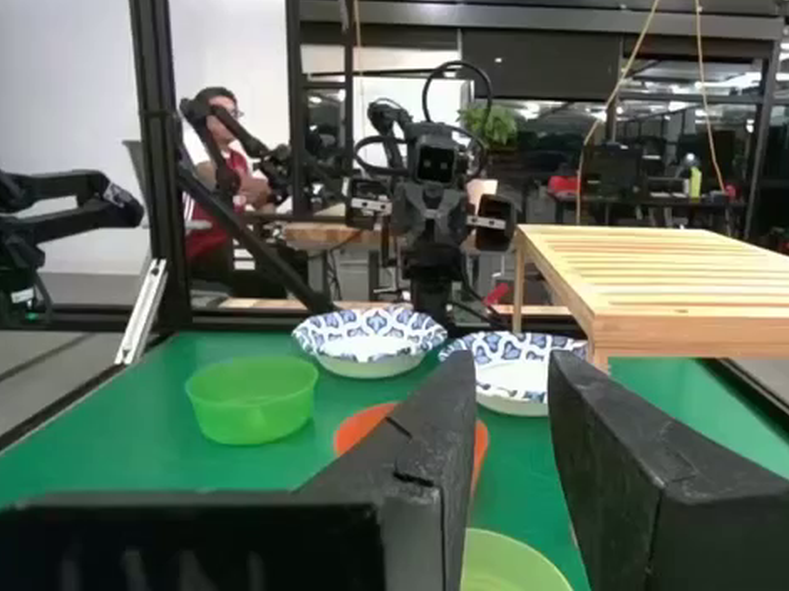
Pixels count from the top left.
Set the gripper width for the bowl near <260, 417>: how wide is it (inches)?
3.6 inches
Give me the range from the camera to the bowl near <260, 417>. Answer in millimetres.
427 millimetres
